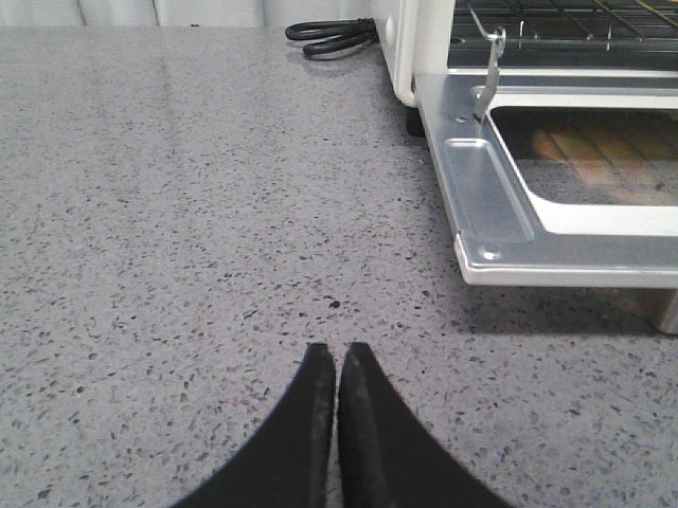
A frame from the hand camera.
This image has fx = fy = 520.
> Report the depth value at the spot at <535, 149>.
about 30.9cm
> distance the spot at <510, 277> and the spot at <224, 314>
about 10.2cm
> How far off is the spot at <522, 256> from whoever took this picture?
about 17.3cm
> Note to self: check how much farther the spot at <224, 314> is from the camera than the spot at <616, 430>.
about 4.0cm
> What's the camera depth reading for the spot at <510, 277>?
about 16.9cm
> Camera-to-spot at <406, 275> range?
about 21.2cm
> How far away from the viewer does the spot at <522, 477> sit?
about 14.3cm
